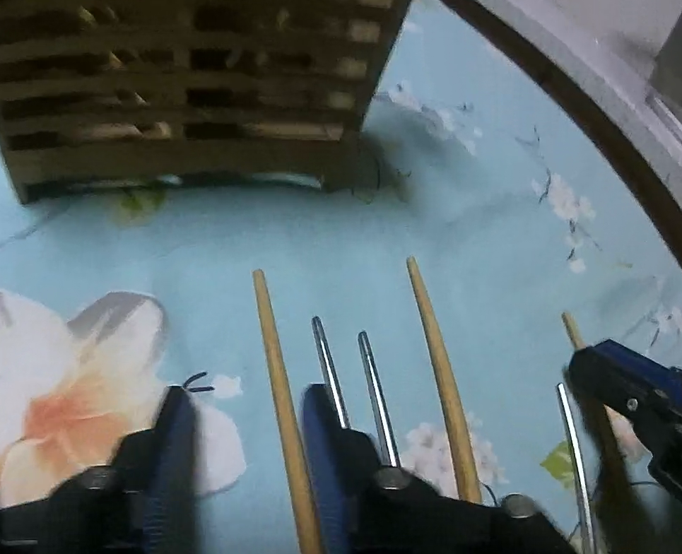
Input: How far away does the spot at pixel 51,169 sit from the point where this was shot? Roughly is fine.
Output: It's 14 centimeters away.
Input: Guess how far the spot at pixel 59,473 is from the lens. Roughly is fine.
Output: The depth is 10 centimeters.
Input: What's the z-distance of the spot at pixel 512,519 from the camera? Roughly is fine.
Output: Approximately 7 centimeters.
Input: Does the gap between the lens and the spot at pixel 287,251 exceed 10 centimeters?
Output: Yes.
